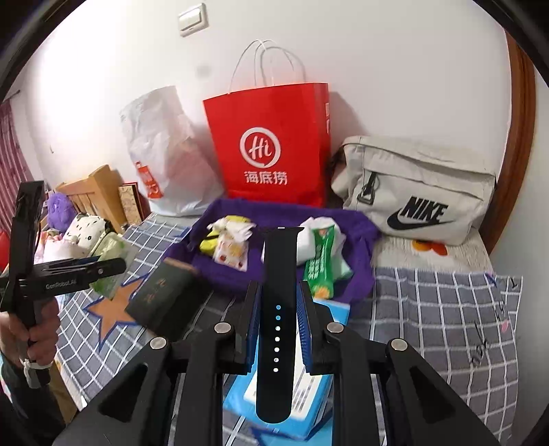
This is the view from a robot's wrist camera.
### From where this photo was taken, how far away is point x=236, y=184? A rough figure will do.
47 cm

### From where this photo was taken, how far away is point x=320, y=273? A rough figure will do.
30 cm

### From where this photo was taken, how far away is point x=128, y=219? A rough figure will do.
84 cm

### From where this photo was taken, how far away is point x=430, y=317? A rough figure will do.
24 cm

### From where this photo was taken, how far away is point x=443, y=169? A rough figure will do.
28 cm

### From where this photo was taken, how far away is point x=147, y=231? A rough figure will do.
48 cm

